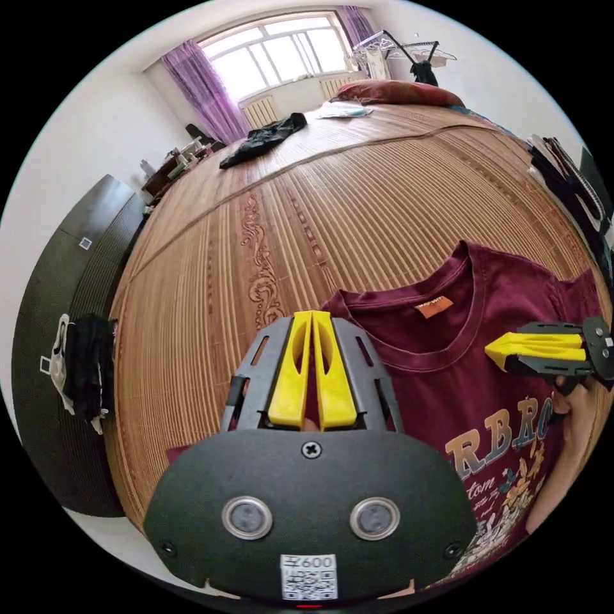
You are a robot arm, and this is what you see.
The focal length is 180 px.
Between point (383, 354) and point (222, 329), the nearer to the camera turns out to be point (383, 354).
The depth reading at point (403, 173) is 288 mm.
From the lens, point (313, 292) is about 255 mm away.
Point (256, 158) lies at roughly 535 mm from the camera.
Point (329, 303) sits 229 mm from the camera.
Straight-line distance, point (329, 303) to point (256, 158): 703 mm.
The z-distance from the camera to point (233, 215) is 391 mm.
